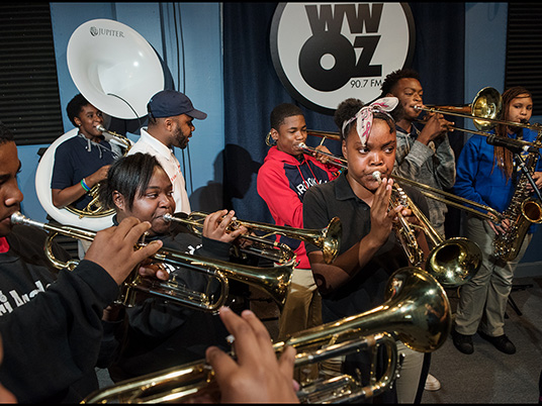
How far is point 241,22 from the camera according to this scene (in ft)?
13.6

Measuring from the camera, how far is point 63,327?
1181 mm

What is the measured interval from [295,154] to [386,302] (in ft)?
7.08

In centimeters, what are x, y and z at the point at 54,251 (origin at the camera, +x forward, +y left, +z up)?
(174, 91, -21)

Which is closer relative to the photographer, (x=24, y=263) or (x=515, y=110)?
(x=24, y=263)

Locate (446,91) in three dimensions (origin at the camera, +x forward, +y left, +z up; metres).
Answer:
(4.59, -1.91, 1.22)

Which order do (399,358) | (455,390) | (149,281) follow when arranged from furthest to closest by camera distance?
(455,390)
(149,281)
(399,358)

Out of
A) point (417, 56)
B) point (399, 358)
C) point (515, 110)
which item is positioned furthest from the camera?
point (417, 56)

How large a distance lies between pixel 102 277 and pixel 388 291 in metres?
1.06

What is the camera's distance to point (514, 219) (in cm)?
341

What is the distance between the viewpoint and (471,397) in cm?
301

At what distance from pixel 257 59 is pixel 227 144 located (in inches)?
36.3

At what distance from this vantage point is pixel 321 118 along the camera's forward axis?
4464mm

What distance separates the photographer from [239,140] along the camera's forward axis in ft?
14.3

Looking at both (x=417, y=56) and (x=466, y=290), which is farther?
(x=417, y=56)

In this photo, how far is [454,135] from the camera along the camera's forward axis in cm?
473

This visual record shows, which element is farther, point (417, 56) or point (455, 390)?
point (417, 56)

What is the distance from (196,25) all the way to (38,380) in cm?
388

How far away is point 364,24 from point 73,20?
290cm

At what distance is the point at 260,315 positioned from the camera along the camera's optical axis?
14.0ft

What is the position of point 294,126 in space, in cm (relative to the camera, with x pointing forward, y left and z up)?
(357, -20, 65)

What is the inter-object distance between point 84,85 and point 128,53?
1.82 feet

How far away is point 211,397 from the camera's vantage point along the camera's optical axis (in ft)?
3.60
